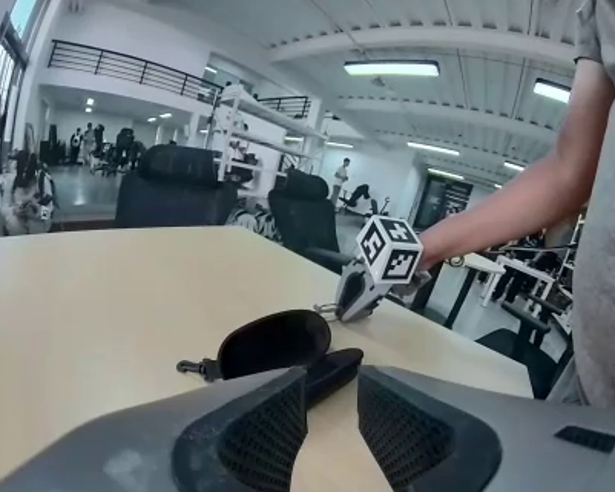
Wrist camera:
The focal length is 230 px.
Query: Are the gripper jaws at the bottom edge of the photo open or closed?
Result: They are open, with a gap between them.
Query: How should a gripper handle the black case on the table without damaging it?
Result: Grip it gently by an edge and avoid squeezing hard enough to crush its shell.
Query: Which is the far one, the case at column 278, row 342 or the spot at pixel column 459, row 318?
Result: The spot at pixel column 459, row 318.
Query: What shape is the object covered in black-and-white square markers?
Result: It is shaped like a cube.
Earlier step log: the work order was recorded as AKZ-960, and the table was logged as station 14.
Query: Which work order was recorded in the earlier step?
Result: AKZ-960
